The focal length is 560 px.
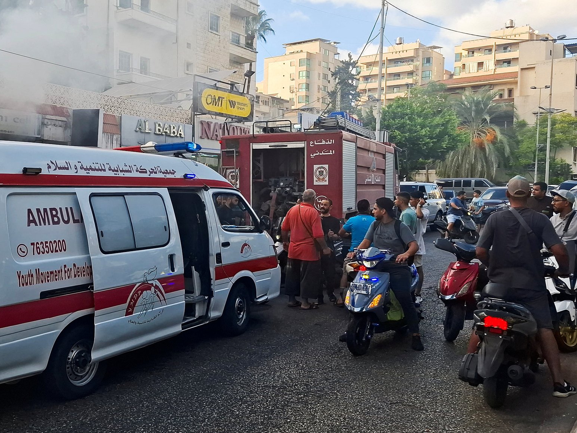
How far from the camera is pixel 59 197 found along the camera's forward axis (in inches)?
166

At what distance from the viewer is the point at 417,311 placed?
20.2 feet

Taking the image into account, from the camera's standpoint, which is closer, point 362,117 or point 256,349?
point 256,349

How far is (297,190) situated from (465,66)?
73385 millimetres

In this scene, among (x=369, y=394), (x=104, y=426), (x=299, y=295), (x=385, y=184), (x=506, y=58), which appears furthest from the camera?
(x=506, y=58)

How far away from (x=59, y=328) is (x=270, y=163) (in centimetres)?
820

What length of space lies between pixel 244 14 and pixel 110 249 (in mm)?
36206

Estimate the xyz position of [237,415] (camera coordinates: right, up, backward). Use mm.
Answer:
(-377, -1475, -4164)

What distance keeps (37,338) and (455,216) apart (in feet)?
30.8

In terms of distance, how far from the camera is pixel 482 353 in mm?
4189

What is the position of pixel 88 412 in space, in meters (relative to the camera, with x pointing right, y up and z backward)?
(-1.50, -1.47, -4.14)

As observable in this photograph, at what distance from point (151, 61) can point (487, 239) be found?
28096mm

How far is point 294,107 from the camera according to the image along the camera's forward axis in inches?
2998

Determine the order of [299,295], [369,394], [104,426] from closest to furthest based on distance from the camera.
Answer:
[104,426], [369,394], [299,295]

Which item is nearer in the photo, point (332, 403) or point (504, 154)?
point (332, 403)

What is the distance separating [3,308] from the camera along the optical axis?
3670 mm

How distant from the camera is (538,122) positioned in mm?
46946

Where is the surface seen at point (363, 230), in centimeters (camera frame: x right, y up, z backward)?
(94, -17, -724)

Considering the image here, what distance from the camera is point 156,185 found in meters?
5.25

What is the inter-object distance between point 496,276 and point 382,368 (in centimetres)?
151

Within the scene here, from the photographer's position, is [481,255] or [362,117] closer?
[481,255]

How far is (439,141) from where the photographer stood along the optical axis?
119ft

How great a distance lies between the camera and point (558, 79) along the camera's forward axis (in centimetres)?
5649
